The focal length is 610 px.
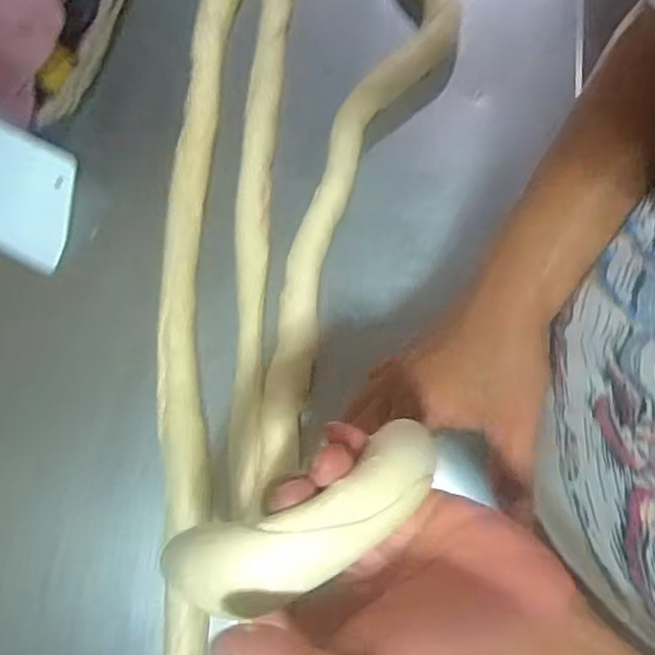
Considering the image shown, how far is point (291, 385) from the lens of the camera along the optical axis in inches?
20.61

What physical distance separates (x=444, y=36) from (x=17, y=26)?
1.237 feet

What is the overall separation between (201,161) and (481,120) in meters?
0.274

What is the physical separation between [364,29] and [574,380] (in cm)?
47.4

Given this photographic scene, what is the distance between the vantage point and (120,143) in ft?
2.077

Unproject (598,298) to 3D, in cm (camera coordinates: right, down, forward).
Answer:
(14.4, -1.5, 31.7)

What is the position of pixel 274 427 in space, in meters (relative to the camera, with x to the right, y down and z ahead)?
(-0.042, 0.080, 0.508)

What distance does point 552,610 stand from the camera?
220 millimetres

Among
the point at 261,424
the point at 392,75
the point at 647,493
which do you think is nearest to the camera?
the point at 647,493

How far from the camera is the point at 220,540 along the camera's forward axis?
230 millimetres

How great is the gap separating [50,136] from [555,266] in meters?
0.496

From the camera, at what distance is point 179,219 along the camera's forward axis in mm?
580

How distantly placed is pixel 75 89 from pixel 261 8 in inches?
8.04

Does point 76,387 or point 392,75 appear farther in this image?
point 76,387

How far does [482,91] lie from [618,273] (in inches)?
13.66

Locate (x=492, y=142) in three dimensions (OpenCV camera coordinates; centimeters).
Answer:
(16.0, -18.1, 58.0)

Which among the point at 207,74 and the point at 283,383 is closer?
the point at 283,383

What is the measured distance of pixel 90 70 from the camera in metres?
0.626

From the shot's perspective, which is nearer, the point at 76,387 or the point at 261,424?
the point at 261,424

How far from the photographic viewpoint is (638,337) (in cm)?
27.5

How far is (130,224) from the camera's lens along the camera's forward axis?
0.612 meters

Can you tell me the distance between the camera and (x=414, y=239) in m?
0.562

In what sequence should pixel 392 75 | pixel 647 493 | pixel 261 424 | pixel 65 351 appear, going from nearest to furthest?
pixel 647 493
pixel 261 424
pixel 392 75
pixel 65 351
